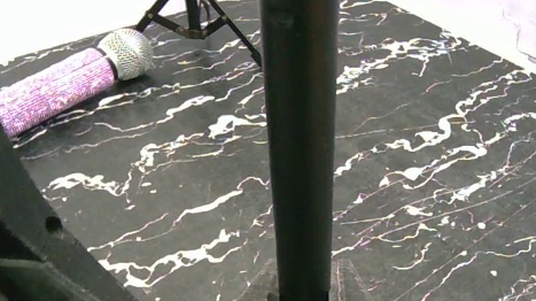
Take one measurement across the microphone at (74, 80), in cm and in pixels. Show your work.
Physical span ≈ 4.2 cm
Endpoints: (64, 59), (83, 99)
Apparent span = √((83 − 64)² + (99 − 59)²) = 44 px
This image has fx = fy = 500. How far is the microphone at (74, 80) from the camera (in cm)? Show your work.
Distance = focal length × physical span ÷ apparent span = 500 × 4.2 ÷ 44 = 47.7 cm
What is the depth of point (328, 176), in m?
0.090
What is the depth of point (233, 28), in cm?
58.8
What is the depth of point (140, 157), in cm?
44.7
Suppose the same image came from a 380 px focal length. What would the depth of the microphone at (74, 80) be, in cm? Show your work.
Distance = focal length × physical span ÷ apparent span = 380 × 4.2 ÷ 44 = 36.3 cm
